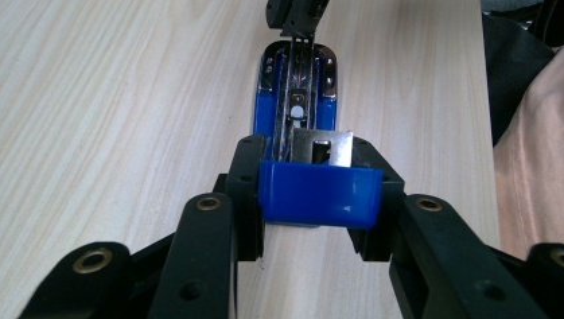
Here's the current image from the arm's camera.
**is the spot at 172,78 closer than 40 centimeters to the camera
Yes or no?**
Yes

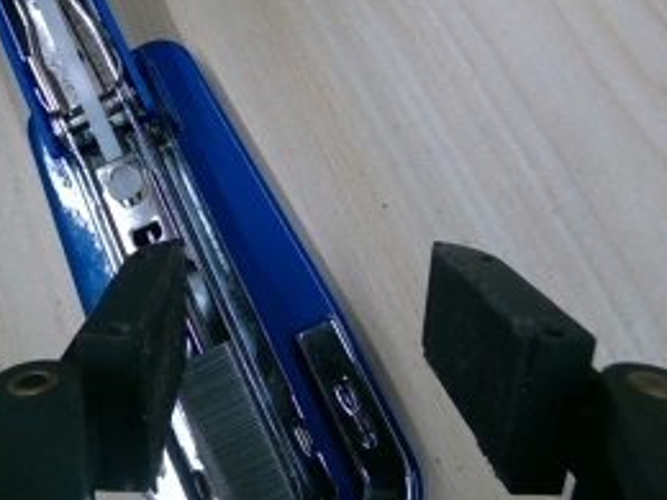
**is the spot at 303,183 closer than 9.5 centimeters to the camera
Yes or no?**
No

